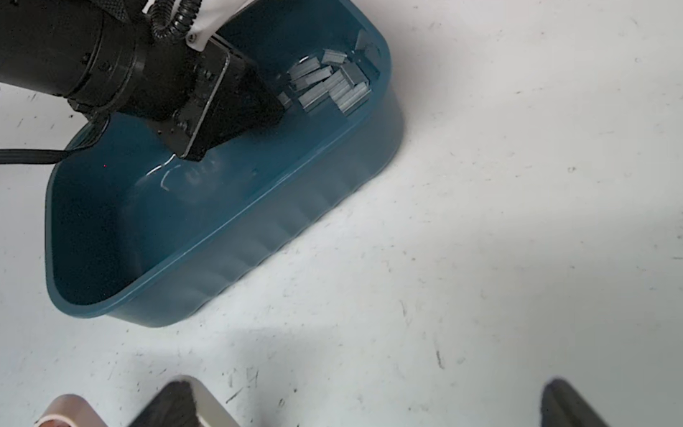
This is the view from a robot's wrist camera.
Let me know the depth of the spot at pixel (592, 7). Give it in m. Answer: 0.308 metres
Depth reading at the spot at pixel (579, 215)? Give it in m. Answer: 0.258 metres
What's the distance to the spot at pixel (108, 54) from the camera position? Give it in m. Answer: 0.245 metres
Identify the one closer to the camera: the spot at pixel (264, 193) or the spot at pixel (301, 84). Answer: the spot at pixel (264, 193)
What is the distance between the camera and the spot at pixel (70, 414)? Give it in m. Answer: 0.264 metres
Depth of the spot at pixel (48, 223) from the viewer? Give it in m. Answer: 0.333 metres
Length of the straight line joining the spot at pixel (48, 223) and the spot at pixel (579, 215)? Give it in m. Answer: 0.328 metres
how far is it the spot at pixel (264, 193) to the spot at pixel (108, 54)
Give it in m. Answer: 0.104 metres
